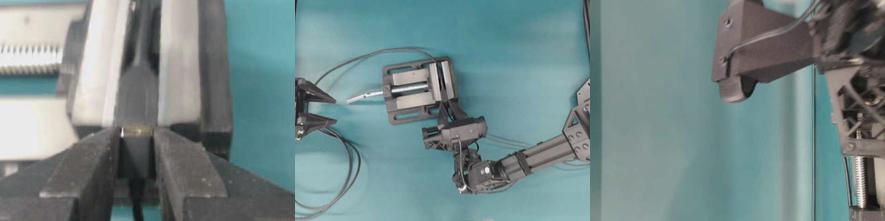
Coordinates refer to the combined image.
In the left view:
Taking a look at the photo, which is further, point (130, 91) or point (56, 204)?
point (130, 91)

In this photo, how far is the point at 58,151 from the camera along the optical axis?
214 millimetres

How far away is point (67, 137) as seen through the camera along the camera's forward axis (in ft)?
0.719

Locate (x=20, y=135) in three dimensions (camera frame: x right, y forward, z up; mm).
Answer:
(-63, 222, -12)

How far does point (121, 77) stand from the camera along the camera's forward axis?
199 millimetres

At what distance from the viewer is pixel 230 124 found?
0.189 metres

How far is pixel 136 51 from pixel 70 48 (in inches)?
1.44

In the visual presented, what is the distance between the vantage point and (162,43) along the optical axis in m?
0.209

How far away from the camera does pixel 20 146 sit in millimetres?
218

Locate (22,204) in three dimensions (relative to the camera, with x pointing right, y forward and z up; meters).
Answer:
(-0.023, 0.083, -0.018)

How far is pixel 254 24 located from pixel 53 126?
0.517ft

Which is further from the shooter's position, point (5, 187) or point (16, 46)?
point (16, 46)

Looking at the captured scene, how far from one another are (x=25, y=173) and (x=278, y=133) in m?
0.176

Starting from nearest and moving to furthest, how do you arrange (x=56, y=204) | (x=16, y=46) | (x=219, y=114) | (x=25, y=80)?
1. (x=56, y=204)
2. (x=219, y=114)
3. (x=16, y=46)
4. (x=25, y=80)

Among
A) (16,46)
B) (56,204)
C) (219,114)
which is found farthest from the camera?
(16,46)

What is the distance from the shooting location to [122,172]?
164 mm

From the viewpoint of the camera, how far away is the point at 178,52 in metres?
0.206

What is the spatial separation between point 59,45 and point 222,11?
94 millimetres

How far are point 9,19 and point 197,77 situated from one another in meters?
0.144

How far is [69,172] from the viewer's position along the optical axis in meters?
0.103

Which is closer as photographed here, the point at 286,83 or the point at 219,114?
the point at 219,114

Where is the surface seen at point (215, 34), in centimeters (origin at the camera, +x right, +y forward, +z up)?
(3.3, 22.3, 3.7)
